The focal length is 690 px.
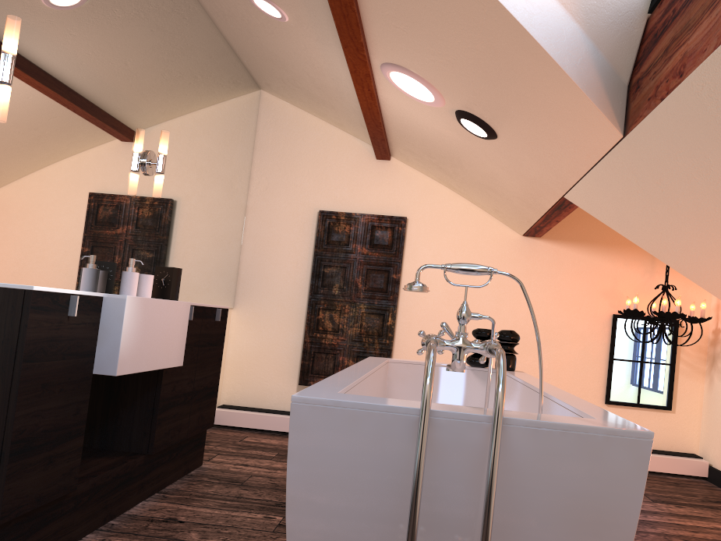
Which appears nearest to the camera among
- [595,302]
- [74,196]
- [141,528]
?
[141,528]

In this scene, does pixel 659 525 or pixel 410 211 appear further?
pixel 410 211

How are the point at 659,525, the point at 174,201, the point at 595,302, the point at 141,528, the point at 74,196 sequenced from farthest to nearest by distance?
the point at 595,302
the point at 174,201
the point at 659,525
the point at 74,196
the point at 141,528

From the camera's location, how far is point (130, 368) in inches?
93.5

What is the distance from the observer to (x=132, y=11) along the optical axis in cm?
313

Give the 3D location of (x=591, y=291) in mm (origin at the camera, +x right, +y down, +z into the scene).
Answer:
(1638, 152, 4878)

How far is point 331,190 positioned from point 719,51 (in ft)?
12.0

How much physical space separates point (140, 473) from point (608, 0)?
2487mm

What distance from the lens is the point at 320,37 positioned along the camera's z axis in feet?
11.2

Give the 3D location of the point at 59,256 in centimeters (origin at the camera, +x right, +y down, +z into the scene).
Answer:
(-116, -5, 269)

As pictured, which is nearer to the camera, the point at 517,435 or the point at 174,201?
the point at 517,435

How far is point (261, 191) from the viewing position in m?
5.20

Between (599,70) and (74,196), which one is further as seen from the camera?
(74,196)

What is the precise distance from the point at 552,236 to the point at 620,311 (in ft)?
2.35

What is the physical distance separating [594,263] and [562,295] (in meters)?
0.32

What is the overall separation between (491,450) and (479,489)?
123 millimetres

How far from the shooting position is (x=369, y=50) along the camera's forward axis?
320 cm

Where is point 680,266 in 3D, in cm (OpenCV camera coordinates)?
(121, -1, 260)

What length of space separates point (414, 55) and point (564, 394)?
5.11 feet

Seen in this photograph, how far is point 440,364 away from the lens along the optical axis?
3.58 metres

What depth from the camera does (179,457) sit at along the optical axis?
129 inches

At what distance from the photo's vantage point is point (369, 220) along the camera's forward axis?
5025 millimetres

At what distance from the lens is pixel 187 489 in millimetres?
3137
